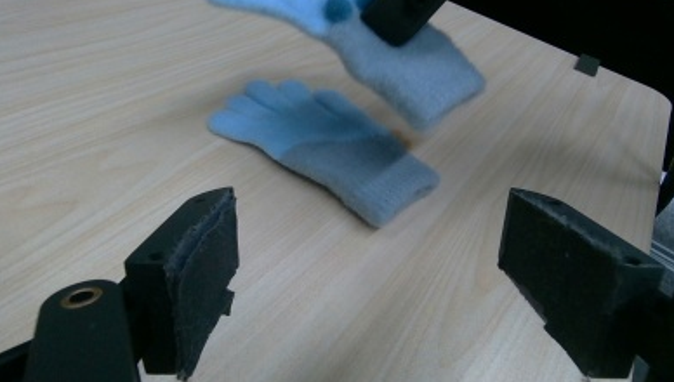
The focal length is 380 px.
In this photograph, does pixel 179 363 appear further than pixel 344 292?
No

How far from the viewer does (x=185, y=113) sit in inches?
9.00

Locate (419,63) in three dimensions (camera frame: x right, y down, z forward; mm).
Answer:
(37, -57, 168)

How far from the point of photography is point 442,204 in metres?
0.213

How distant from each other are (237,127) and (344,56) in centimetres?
8.5

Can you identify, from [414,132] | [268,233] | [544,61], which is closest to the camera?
[268,233]

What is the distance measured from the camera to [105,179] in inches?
7.26

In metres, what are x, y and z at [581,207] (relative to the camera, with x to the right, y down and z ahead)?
(0.151, 0.010, 0.232)

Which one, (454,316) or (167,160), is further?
(167,160)

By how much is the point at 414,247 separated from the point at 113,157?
16.1 cm

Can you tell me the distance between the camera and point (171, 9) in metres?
0.317

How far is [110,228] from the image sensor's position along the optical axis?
0.547 ft

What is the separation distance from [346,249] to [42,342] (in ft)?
0.445

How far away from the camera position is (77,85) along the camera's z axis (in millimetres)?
229

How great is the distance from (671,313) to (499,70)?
0.329 meters

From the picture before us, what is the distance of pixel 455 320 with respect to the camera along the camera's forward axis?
165 mm

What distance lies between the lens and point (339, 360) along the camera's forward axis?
14.5cm
